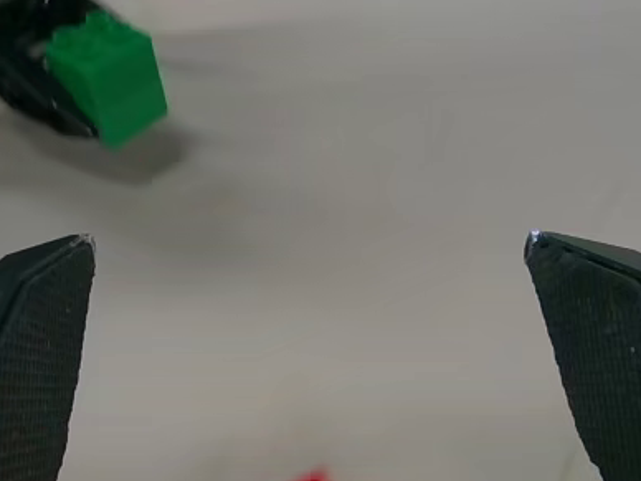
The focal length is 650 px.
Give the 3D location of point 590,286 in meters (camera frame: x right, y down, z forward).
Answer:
(0.034, 0.006, 0.089)

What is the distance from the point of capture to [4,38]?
26.9 centimetres

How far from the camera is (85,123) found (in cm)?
26.2

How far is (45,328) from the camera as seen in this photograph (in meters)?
0.077

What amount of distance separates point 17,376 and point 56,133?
0.253 metres

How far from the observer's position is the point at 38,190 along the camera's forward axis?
10.60 inches

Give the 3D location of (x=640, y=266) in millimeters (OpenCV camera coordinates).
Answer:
(38, 3, 82)

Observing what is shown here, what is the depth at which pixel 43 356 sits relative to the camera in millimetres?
76

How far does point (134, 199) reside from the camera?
268 mm

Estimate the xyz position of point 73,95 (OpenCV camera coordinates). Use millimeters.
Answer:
(-103, -61, 260)

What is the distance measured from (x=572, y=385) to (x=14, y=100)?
26.6 cm

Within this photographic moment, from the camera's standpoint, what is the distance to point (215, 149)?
293 millimetres

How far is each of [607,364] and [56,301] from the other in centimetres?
6.9

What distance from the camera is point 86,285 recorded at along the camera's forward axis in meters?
0.095

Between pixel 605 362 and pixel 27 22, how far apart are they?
284 millimetres

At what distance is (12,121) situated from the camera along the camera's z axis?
29.9cm
